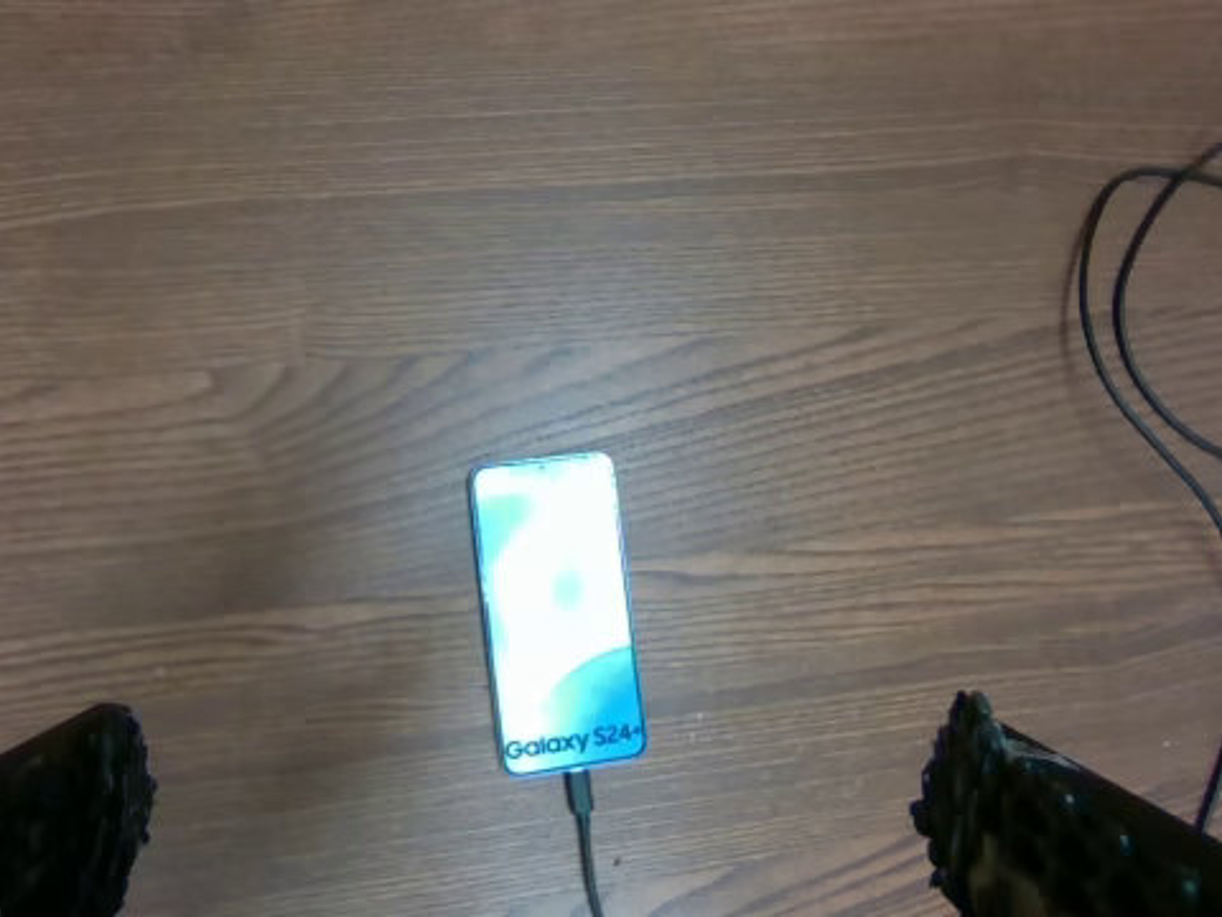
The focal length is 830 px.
gripper opening for the phone: 7.4 centimeters.
real length of the phone: 15.8 centimeters.
